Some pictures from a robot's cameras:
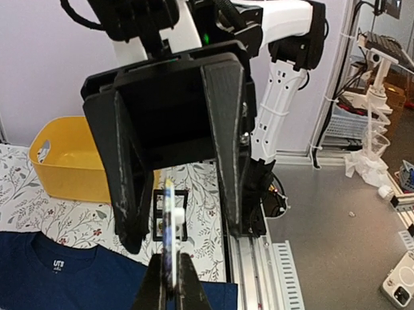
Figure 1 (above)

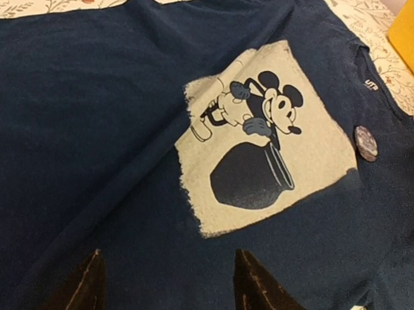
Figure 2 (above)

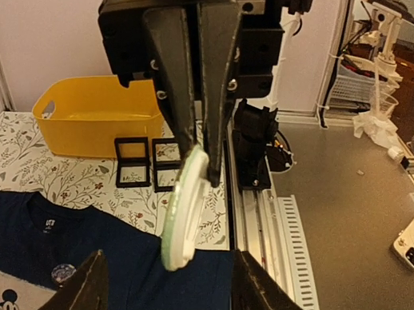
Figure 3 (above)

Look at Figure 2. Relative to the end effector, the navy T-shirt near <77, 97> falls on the left.
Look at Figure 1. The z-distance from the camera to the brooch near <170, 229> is 8.5 centimeters.
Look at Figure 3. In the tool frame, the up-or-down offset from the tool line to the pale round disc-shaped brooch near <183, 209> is 2.8 centimeters up.
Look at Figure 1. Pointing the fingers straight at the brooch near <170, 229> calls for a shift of 0.0 centimeters right and 2.0 centimeters up.
